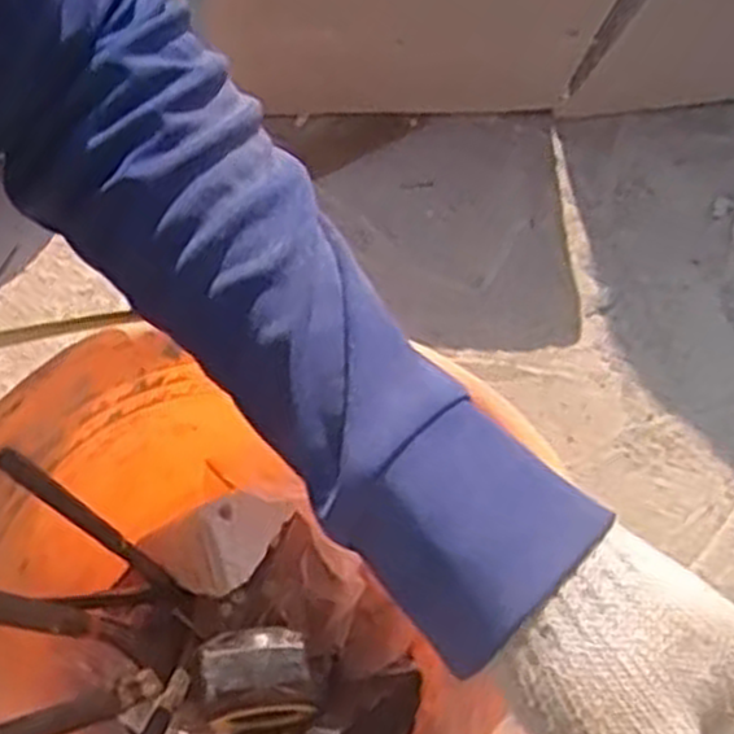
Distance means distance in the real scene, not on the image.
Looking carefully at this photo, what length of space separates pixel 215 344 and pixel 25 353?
0.370 metres

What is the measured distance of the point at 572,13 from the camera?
28.57 inches

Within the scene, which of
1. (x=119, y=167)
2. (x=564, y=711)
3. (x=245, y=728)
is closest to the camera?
(x=564, y=711)

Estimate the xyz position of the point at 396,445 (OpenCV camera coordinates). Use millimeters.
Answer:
(8, 23, 309)

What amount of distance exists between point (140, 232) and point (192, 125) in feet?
0.136

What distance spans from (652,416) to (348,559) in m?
0.289

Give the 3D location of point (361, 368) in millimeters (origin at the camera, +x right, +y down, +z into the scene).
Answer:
(-2, 0, 323)

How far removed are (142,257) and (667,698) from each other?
8.48 inches

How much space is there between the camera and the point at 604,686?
0.934 feet

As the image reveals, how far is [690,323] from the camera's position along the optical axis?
2.507 feet

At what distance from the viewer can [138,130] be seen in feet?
1.123

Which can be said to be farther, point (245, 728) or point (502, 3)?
point (502, 3)

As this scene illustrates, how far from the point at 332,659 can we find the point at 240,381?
234mm

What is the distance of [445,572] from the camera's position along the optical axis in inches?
11.90

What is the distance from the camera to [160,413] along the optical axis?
0.528 m

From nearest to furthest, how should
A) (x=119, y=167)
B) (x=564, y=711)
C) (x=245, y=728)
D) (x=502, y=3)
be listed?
(x=564, y=711), (x=119, y=167), (x=245, y=728), (x=502, y=3)

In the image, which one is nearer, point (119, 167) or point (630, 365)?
point (119, 167)

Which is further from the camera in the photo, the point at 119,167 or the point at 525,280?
the point at 525,280

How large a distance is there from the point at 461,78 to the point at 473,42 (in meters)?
0.035

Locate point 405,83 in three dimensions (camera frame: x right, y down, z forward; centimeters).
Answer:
(2.8, -22.0, 79.3)

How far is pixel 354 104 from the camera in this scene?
0.805 m

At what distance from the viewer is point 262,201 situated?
34.4 cm

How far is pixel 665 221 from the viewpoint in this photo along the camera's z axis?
78.7 cm
